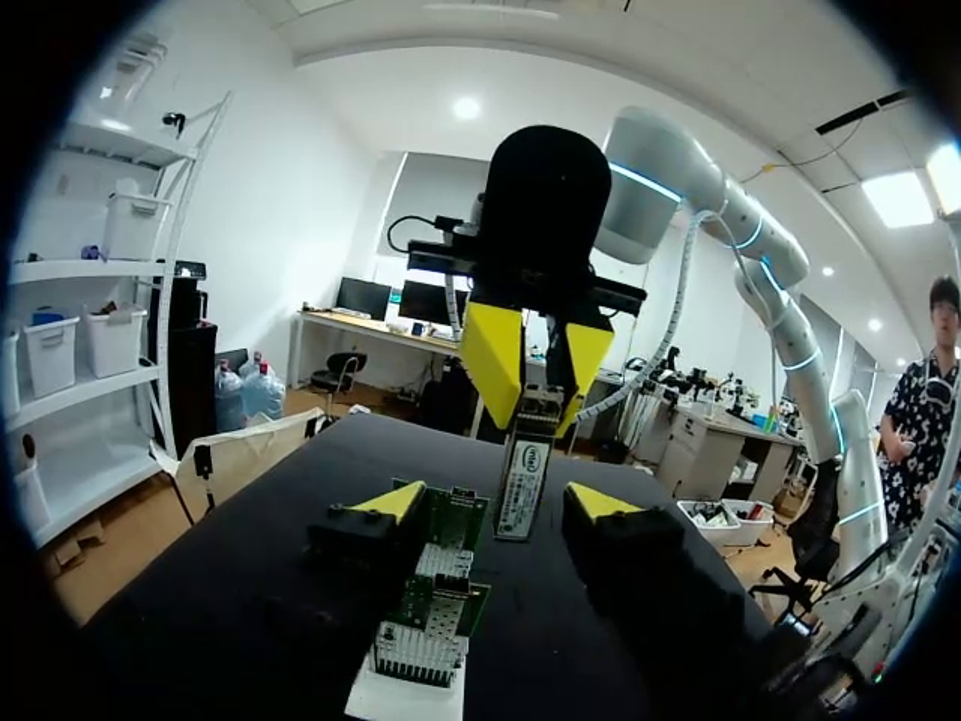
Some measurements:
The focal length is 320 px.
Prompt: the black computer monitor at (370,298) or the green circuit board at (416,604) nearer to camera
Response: Going with the green circuit board.

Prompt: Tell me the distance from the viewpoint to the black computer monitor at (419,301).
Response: About 2.730 m.

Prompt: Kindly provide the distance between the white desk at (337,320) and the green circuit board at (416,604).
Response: That's roughly 2.633 m.

